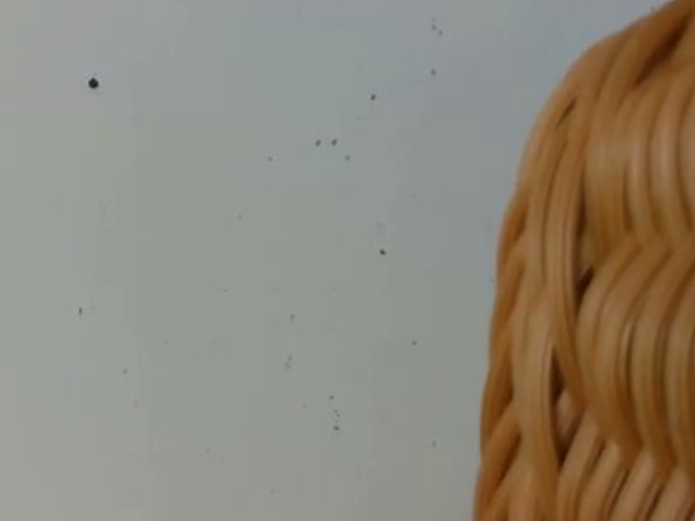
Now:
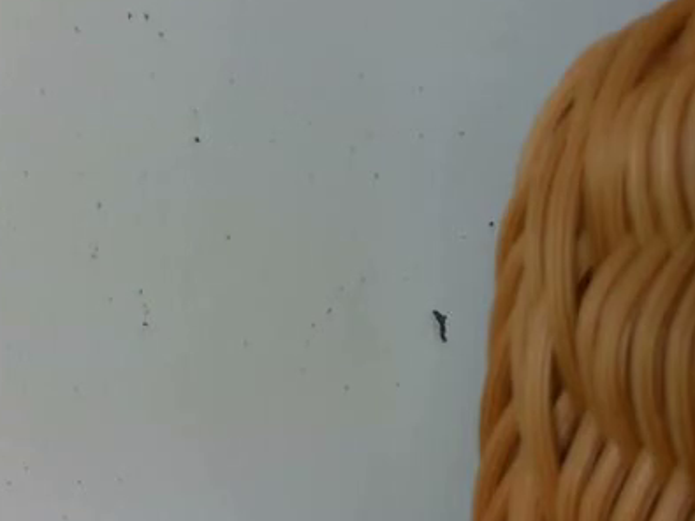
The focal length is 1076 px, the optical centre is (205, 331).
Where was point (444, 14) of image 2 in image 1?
hidden
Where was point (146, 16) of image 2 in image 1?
[334, 136]
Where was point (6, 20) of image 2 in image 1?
[205, 148]
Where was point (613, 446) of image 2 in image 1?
on the gripper
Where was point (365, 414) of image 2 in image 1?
hidden
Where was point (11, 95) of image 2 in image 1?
[211, 216]
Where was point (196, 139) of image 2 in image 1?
[382, 248]
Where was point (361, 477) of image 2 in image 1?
out of view
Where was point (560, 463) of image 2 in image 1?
on the gripper
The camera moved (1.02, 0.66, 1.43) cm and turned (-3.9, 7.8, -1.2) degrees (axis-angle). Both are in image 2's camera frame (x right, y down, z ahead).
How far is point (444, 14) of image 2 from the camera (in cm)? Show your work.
Match in image 1: hidden, so can't triangulate
Estimated depth: about 27.9 cm
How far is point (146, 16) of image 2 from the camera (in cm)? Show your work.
Match in image 1: (334, 136)
Lens distortion: small
With the camera's turn undone = (334, 136) rotated by (3.9, -7.8, 1.2) degrees = (193, 62)
Disparity in x = 193 - 146 = 47 px
Pixels from centre = 193 - 205 = -12 px
Depth = (focal length * move right - pixels from centre * move ahead) / disparity = (1076 * 1.02 - (-12) * 1.43) / 47 = (1097.52 - (-17.16)) / 47 = 1114.68 / 47 = 23.7 cm
